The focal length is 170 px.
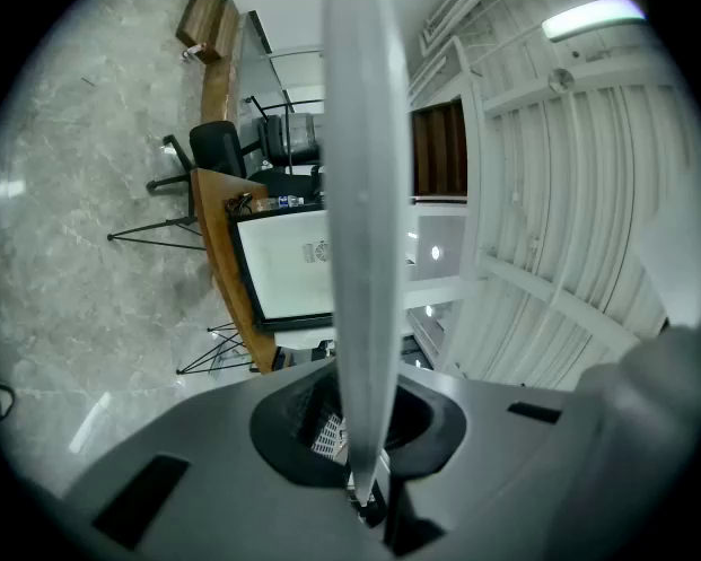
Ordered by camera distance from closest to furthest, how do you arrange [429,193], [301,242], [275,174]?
[301,242] < [275,174] < [429,193]

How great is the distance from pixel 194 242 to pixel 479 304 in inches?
119.43

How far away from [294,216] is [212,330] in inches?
50.64

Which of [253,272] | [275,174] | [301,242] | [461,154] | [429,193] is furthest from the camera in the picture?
[429,193]

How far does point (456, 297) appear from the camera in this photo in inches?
72.02

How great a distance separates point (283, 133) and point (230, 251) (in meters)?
2.320

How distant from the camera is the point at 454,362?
7.641 ft

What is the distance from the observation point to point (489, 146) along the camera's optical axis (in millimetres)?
1108

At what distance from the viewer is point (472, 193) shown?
142.6 cm

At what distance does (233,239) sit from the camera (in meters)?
0.509

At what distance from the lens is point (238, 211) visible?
21.02 inches

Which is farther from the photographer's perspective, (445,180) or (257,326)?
(445,180)

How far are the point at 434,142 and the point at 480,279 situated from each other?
1782 millimetres

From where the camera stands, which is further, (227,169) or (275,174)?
(275,174)

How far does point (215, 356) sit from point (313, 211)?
1386mm

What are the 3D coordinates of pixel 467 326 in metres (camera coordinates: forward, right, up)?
(2.005, 1.590, -0.633)

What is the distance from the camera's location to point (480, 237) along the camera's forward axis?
1.493 meters

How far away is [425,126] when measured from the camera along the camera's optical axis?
164.5cm

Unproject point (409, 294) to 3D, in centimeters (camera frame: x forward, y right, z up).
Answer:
(176.2, 62.7, -14.6)

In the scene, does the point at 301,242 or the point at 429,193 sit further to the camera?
the point at 429,193

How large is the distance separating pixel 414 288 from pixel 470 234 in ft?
2.852

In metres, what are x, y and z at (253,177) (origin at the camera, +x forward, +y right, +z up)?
(1.126, -0.772, 0.815)

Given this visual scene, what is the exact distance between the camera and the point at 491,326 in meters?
1.680
